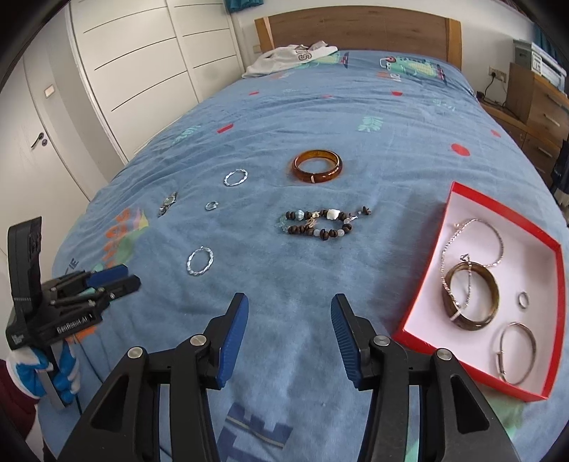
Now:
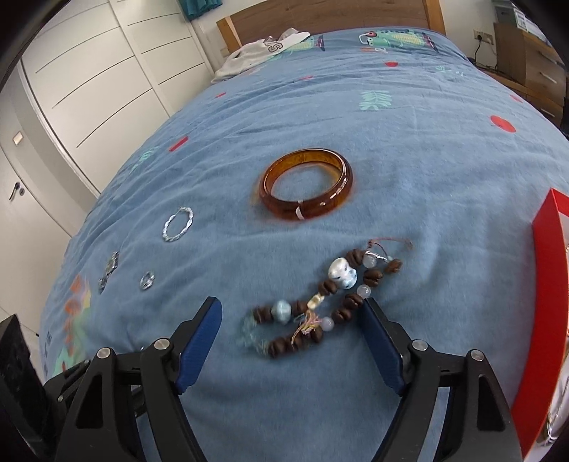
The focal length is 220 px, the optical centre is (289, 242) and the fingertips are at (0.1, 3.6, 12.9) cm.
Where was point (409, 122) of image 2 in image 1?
[385, 142]
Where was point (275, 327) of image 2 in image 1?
[294, 221]
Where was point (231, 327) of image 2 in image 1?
[273, 221]
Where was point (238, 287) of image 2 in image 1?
[278, 206]
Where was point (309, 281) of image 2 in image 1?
[315, 205]
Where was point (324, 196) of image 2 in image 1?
[326, 173]
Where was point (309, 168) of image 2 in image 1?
[320, 159]
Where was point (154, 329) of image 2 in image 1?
[218, 228]
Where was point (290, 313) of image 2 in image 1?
[303, 216]
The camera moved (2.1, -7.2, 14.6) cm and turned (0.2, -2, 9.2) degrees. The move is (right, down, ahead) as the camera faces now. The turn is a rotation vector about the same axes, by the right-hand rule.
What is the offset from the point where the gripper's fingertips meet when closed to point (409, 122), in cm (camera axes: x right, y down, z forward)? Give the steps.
In image 1: (385, 142)
Lens distortion: too large to triangulate
Estimated depth ~ 19.5 cm
Right of the camera ~ 13.5 cm
Down from the camera ~ -13.5 cm
From the fingertips = (right, down, depth) - fingertips = (13.5, -13.5, 19.5) - (0.1, 3.6, 12.9) = (13.4, -17.1, 6.6) cm
Between the fingers? no
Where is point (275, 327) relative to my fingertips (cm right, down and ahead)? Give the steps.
In image 1: (294, 221)
Lens distortion: small
Without the rotation = (294, 221) rotated by (-0.2, 2, -9.2) degrees = (298, 221)
Parallax in y = 221 - 327 = -106 px
Pixels from centre = 221 - 242 = -21 px
Depth = (focal length * move down - pixels from centre * move ahead) / parallax = (220 * (-7.2) - (-21) * 14.6) / (-106) = (-1584 - (-306.6)) / (-106) = -1277.4 / (-106) = 12.1 cm
Right of the camera ~ -0.8 cm
Down from the camera ~ 4.9 cm
From the fingertips = (right, down, depth) - fingertips = (-0.8, 4.9, 12.1) - (0.1, 3.6, 12.9) = (-0.9, 1.3, -0.8) cm
Between the fingers? maybe
